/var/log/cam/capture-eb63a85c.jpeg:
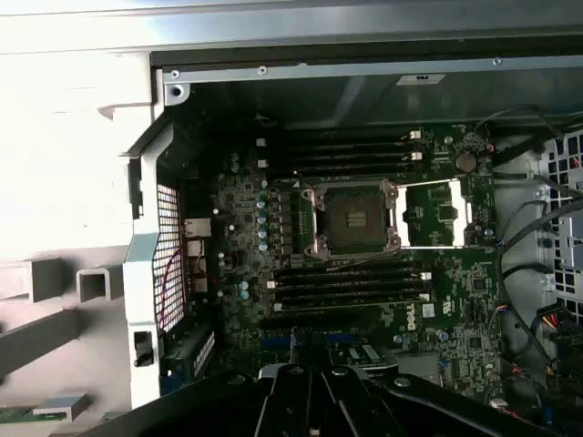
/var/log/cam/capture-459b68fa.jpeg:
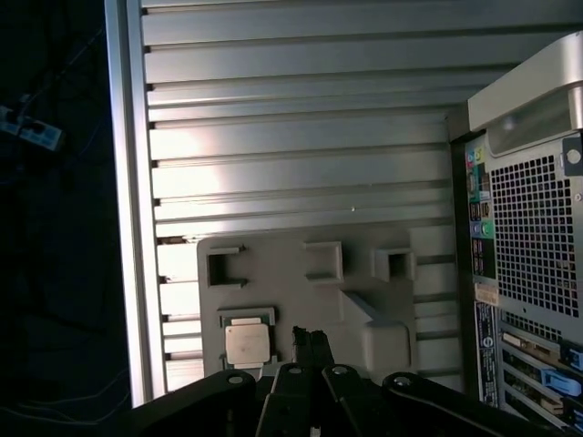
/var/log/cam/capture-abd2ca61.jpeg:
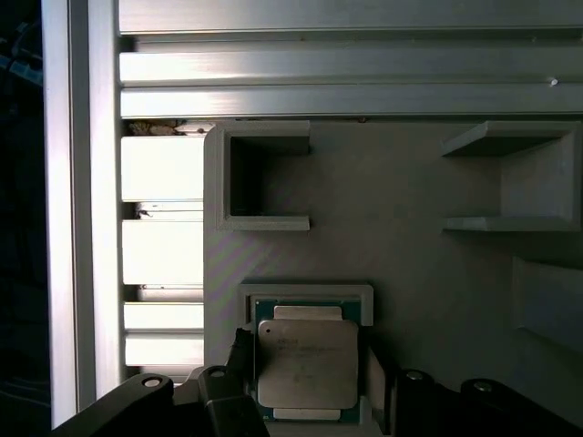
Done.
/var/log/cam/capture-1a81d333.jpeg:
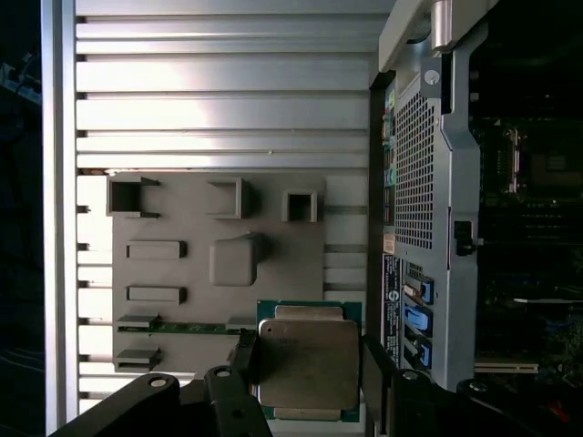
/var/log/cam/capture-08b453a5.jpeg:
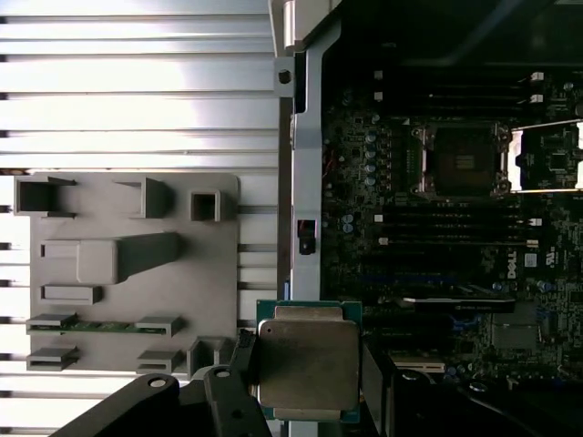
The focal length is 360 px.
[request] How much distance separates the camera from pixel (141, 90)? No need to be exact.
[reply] 0.38 meters
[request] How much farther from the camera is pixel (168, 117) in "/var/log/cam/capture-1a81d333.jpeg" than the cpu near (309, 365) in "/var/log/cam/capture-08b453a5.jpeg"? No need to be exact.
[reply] 0.22 meters
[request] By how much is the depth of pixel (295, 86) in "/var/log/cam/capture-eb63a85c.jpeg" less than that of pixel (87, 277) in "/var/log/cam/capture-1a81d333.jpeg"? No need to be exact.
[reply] 0.13 meters
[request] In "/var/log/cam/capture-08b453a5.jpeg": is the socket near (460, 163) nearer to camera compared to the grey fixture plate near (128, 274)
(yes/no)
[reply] no
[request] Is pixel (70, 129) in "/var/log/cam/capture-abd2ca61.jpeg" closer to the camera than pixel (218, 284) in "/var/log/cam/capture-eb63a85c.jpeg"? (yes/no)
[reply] yes
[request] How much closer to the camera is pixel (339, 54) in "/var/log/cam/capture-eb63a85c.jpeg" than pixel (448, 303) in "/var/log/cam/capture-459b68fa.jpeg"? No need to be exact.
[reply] 0.17 meters
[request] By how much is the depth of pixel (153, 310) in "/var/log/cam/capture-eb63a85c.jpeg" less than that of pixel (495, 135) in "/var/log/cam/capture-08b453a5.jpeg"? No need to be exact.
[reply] 0.14 meters
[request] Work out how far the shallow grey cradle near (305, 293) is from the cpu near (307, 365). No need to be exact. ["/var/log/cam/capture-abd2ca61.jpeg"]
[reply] 0.03 meters
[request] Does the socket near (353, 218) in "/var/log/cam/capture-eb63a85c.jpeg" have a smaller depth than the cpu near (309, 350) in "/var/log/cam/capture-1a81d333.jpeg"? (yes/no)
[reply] no
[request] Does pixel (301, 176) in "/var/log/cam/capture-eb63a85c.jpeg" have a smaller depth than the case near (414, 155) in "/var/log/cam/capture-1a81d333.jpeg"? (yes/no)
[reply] no
